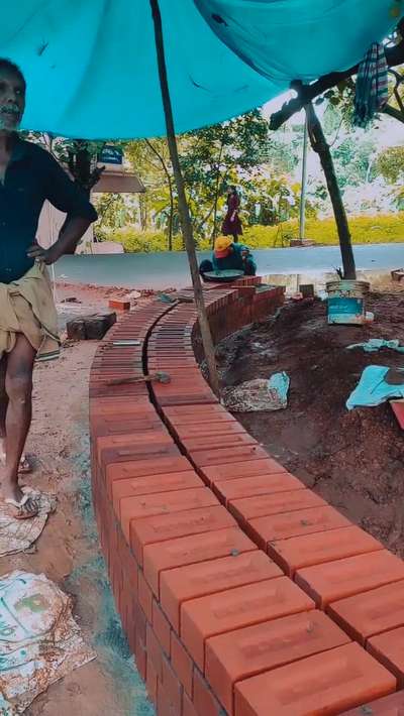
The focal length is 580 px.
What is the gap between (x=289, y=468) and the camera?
11.9 ft

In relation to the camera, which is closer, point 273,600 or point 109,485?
point 273,600

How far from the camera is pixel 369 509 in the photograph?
3318 mm

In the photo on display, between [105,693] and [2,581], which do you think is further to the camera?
[2,581]

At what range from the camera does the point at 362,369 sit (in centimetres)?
455

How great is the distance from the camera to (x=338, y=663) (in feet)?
3.49

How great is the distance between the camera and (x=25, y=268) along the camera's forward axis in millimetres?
2557

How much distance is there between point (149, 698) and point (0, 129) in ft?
7.16

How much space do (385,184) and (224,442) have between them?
4123cm

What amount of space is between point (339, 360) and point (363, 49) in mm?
2238

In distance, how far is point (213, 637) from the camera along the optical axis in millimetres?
1114

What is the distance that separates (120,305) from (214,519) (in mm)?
6147

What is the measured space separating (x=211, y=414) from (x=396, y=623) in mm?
1334

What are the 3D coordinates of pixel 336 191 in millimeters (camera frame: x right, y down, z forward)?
(1624, -2013, 6969)

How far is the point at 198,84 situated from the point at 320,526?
12.9 feet

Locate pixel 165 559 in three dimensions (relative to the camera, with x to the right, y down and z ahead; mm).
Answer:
(-88, 479, 1376)

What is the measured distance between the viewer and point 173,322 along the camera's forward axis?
4.27 m

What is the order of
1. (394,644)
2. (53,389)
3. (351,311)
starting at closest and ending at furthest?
(394,644) < (53,389) < (351,311)

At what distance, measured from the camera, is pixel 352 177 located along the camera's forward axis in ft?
159

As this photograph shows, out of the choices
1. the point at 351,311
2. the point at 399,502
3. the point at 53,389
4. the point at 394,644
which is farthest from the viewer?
the point at 351,311

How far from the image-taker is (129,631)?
174cm

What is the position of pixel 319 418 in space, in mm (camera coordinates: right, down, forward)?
(831, 424, 4086)

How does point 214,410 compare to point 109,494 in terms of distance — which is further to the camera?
point 214,410
